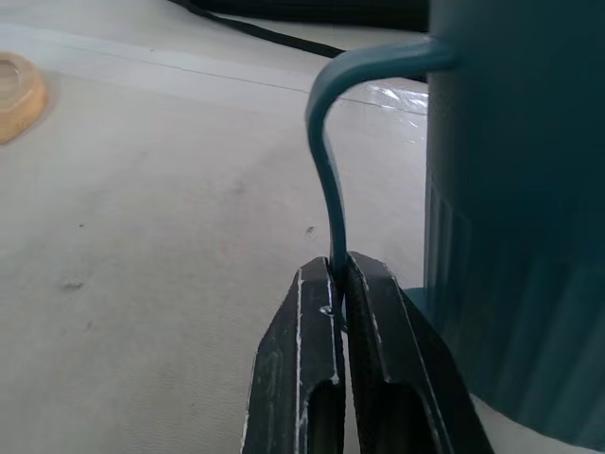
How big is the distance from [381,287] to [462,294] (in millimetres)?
19

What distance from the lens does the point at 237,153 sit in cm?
19.0

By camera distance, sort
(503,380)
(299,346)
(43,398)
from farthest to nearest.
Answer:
(43,398), (503,380), (299,346)

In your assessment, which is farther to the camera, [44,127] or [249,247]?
[44,127]

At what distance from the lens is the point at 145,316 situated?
131 millimetres

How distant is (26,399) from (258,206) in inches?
4.07

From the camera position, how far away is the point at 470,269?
7.4 centimetres

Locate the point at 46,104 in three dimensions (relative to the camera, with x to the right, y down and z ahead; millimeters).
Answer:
(-152, -74, 223)

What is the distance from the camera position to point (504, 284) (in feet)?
0.23

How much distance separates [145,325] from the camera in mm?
128

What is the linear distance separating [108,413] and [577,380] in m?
0.12

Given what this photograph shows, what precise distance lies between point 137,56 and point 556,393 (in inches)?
11.83

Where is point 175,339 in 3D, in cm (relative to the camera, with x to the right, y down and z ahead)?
(-4.1, 3.8, 12.4)

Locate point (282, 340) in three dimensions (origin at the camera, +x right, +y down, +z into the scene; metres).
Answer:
(-0.003, 0.020, 0.065)

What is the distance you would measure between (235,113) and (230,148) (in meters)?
0.04

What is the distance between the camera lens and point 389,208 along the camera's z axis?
0.16 metres

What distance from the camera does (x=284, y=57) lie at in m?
0.26

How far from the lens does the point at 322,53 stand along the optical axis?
0.872 feet

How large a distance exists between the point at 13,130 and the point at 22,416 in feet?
0.52

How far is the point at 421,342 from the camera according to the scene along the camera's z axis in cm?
6.3

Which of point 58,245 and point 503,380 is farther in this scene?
point 58,245

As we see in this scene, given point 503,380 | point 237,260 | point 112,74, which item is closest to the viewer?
point 503,380

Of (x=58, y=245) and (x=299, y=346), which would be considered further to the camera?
(x=58, y=245)
